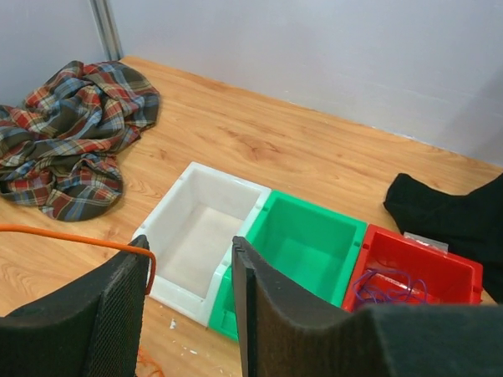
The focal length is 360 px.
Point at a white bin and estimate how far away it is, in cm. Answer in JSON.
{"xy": [207, 209], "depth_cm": 54.7}
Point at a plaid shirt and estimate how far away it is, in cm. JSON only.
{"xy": [30, 152], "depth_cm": 55.4}
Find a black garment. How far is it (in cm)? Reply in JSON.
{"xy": [497, 223], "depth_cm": 41.6}
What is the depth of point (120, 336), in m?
0.094
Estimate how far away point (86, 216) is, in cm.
54.6
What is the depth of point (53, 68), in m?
0.754
